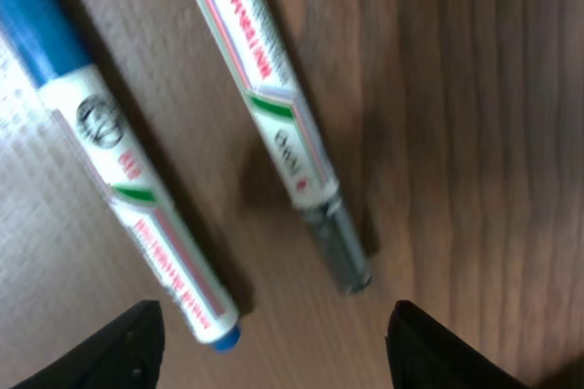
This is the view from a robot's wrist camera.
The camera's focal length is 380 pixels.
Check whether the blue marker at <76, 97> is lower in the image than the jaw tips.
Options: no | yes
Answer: no
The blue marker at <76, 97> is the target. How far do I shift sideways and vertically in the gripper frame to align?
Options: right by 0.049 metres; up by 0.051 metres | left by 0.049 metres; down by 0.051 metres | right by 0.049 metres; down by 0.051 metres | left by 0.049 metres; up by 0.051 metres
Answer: left by 0.049 metres; up by 0.051 metres
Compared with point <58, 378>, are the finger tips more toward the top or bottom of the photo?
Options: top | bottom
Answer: top
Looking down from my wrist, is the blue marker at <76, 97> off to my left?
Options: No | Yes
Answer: Yes
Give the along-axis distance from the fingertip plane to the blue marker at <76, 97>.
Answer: 0.025 metres
